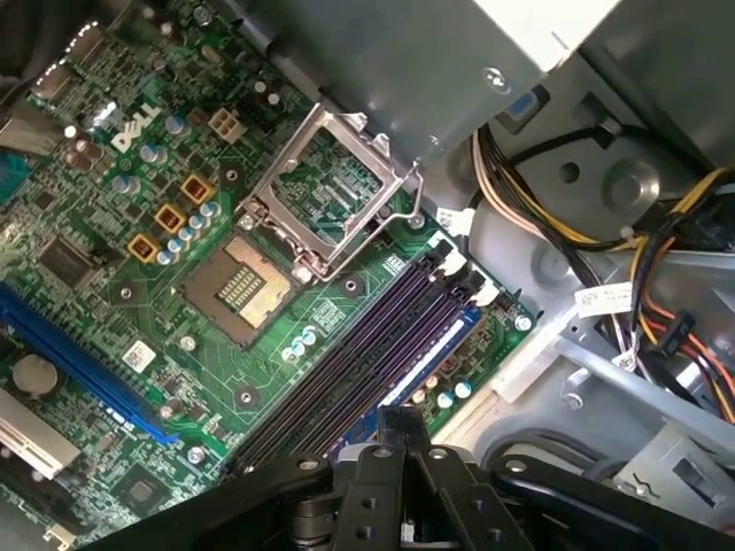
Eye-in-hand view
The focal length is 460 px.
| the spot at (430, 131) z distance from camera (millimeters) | 140 |
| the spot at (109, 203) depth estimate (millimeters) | 209 |
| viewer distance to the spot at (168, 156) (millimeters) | 207 |
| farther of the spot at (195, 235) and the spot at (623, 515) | spot at (195, 235) |
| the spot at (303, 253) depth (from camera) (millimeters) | 210 |
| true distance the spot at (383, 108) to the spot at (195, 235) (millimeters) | 107 |
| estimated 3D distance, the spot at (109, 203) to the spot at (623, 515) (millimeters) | 224 |
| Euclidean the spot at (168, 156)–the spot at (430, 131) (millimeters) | 130 |
